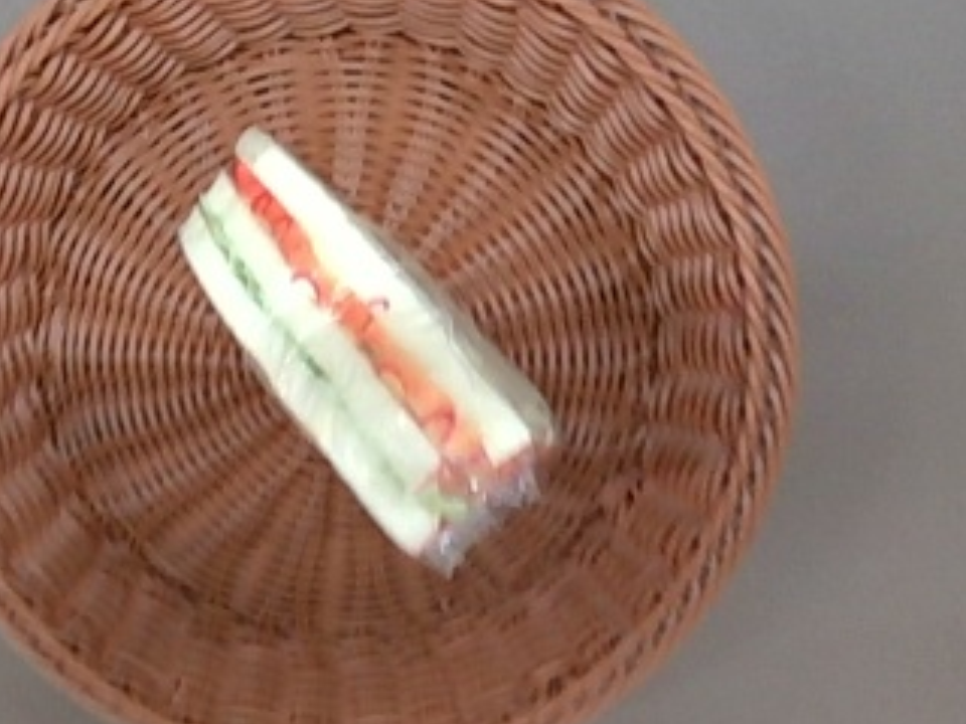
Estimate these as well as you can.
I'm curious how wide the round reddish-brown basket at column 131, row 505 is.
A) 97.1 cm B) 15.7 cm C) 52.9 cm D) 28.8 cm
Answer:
D) 28.8 cm
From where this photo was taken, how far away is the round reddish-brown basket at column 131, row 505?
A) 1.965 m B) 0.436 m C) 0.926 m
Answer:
B) 0.436 m
